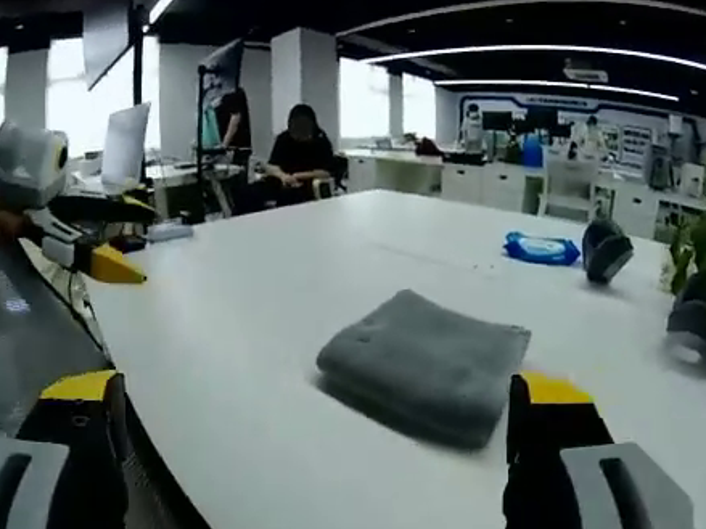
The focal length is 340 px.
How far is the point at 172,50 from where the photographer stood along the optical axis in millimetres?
3717

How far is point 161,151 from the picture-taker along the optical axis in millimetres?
4019

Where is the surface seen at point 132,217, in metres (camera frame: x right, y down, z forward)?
(-0.215, -0.042, 0.282)

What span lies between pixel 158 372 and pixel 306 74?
4.806m

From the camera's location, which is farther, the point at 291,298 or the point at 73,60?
the point at 73,60

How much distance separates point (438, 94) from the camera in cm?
598.2

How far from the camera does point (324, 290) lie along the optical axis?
0.538m

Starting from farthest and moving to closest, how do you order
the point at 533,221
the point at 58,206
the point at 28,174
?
the point at 533,221, the point at 58,206, the point at 28,174

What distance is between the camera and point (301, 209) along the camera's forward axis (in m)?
1.067

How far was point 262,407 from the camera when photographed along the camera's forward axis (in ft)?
0.972

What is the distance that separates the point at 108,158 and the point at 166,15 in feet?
12.948

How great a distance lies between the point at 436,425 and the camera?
0.870 feet

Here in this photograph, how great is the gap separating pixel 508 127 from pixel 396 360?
6.223m

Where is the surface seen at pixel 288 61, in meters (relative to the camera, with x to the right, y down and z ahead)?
(-0.862, -2.903, 4.213)

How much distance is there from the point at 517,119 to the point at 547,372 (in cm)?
615.3

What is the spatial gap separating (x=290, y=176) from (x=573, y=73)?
6107 millimetres

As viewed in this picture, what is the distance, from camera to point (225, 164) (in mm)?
2417

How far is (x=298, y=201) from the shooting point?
243.4cm

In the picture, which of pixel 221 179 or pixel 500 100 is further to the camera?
pixel 500 100

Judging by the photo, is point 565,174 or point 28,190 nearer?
point 28,190

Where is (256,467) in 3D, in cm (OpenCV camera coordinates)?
(-7.0, 16.6, 23.1)

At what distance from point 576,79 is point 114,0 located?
712.8 cm

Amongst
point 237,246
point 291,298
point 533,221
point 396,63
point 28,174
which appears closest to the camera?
point 28,174
